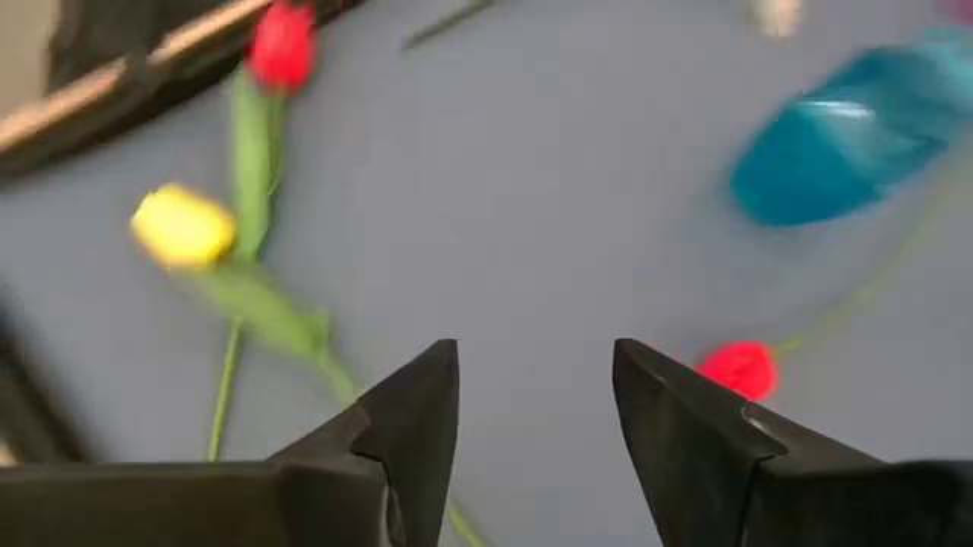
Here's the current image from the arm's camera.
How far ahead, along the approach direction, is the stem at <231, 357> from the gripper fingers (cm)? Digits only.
15
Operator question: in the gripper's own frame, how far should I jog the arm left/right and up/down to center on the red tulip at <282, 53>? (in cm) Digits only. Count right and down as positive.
[-14, -8]
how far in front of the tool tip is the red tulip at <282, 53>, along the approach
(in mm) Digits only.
228
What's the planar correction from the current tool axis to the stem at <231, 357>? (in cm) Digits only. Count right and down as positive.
[-16, 8]
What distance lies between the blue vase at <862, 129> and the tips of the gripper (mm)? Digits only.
231
